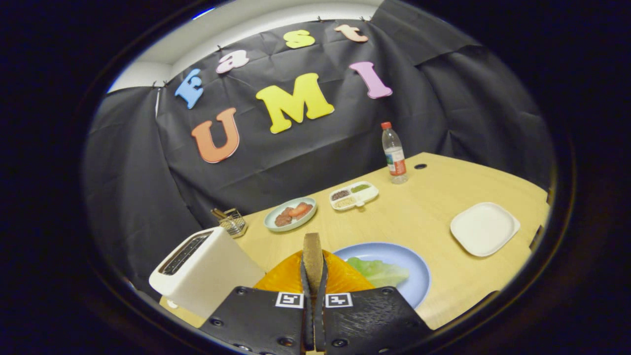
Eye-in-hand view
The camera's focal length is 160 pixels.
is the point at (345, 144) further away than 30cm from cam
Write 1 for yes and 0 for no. 1
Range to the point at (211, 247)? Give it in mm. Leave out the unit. 168
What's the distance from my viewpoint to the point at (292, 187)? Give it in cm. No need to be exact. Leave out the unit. 84
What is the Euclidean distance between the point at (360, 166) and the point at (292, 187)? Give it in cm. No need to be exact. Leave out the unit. 39
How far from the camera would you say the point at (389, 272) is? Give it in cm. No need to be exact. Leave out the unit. 18
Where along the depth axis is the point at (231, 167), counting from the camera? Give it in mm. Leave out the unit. 780
